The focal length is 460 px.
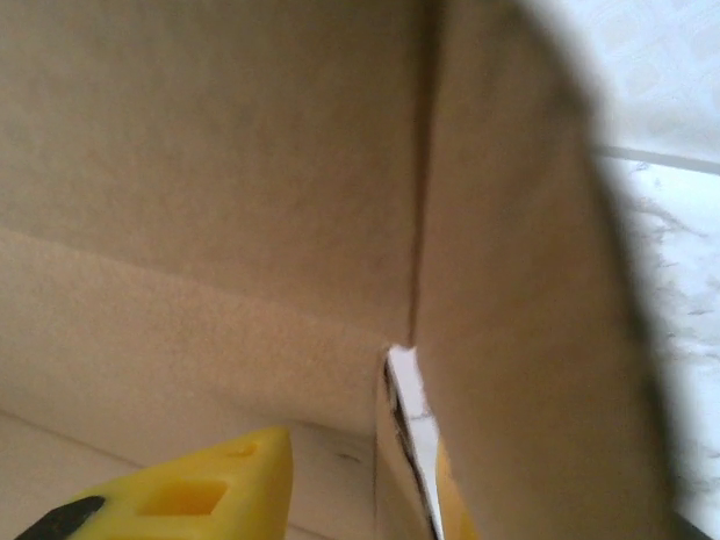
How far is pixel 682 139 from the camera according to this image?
1.288 feet

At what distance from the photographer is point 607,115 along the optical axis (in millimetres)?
400

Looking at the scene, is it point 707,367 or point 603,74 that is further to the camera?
point 603,74

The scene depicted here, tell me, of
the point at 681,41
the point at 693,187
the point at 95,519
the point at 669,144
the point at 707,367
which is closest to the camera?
the point at 95,519

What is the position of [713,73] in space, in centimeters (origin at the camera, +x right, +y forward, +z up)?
(27.1, 34.8, 15.0)

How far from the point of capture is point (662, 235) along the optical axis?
1.117 feet

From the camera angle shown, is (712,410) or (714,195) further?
(714,195)

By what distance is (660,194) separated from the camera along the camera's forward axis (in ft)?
1.194

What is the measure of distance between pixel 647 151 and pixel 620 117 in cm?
3.8

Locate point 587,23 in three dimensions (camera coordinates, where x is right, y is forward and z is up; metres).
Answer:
(0.173, 0.347, 0.188)

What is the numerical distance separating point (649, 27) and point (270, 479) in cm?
40.7

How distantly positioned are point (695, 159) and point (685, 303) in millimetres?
159

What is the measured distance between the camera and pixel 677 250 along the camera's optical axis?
0.332m

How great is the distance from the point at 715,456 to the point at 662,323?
0.276ft

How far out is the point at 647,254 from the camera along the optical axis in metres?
0.331

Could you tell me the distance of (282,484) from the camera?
0.086m

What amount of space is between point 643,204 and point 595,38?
0.135m

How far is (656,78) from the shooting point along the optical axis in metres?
0.363

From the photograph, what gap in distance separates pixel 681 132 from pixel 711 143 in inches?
1.02

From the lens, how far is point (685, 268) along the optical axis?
0.322 metres

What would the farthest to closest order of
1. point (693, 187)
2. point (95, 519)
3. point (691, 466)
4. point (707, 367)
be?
1. point (693, 187)
2. point (707, 367)
3. point (691, 466)
4. point (95, 519)

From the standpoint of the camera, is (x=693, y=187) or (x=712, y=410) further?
(x=693, y=187)

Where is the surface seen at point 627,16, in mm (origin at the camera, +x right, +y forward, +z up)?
(197, 334, 186)
